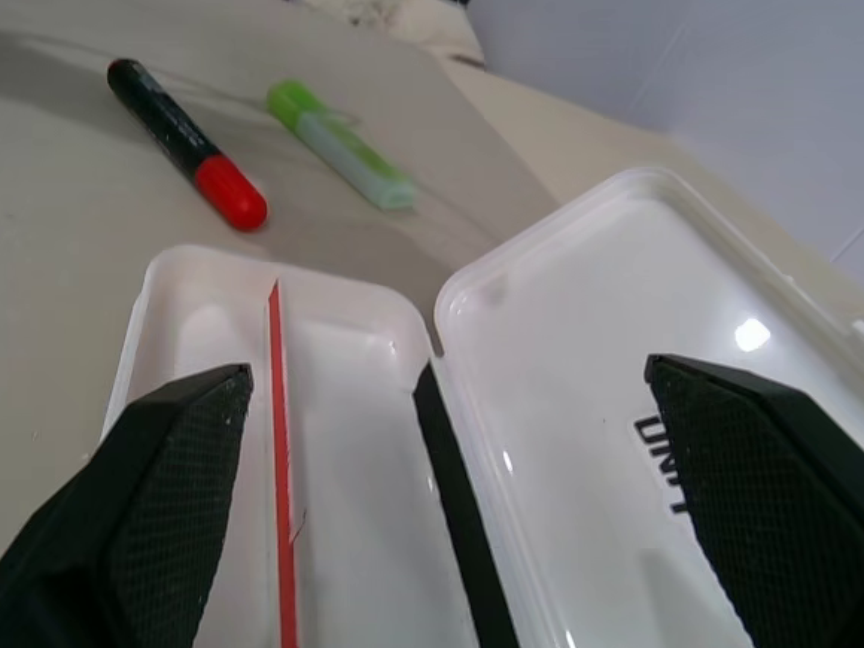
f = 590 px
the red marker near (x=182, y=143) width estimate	18 mm.
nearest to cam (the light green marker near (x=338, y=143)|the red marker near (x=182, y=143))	The red marker.
